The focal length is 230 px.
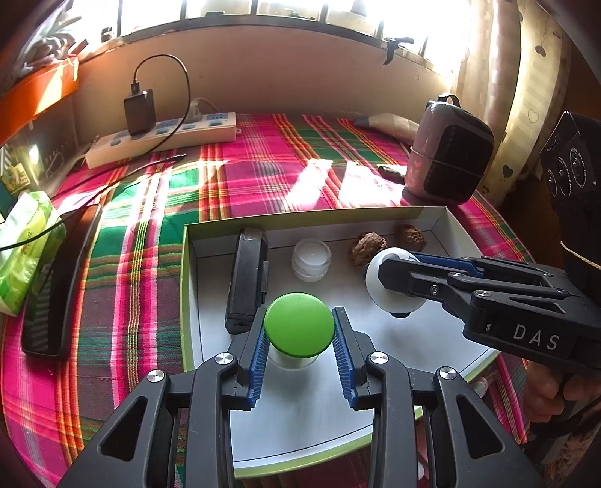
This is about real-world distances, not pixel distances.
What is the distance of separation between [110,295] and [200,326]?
3.25 inches

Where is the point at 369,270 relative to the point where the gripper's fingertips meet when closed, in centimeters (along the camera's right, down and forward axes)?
(4.5, -2.5, 1.5)

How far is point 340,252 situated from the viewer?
0.185 meters

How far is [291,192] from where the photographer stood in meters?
0.229

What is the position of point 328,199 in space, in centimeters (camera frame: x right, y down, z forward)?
(2.8, -5.7, 23.0)

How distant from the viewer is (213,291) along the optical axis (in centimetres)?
14.7

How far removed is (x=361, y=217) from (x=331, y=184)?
0.286 feet

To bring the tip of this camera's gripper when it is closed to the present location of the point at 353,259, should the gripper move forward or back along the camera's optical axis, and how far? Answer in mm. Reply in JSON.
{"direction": "forward", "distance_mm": 38}

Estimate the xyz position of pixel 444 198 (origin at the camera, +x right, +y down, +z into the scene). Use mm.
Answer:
(189, -74, 254)

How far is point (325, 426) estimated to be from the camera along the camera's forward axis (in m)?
0.104

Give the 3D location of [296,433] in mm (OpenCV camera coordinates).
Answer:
(-2, 98, 100)

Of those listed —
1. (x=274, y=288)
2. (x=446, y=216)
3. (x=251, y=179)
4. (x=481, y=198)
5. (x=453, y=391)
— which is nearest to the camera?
(x=453, y=391)

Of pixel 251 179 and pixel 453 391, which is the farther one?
pixel 251 179

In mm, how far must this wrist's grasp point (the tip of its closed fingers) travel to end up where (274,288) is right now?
34

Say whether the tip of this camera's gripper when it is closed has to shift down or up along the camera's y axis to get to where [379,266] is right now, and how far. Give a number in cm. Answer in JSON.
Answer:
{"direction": "up", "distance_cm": 2.8}

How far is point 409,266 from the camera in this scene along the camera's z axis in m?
0.117

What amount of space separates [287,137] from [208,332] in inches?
11.84

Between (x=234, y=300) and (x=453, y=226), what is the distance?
0.210 meters

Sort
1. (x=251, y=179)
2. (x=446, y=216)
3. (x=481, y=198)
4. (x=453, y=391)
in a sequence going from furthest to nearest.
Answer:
1. (x=481, y=198)
2. (x=251, y=179)
3. (x=446, y=216)
4. (x=453, y=391)

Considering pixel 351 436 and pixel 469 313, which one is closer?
pixel 469 313

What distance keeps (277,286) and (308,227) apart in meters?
0.050

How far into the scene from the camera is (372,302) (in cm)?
16.0

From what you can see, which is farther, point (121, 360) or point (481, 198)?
point (481, 198)

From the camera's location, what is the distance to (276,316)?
0.335ft

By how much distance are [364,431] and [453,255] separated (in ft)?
0.605

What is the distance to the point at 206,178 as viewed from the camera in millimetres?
228

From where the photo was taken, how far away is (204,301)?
14.2 cm
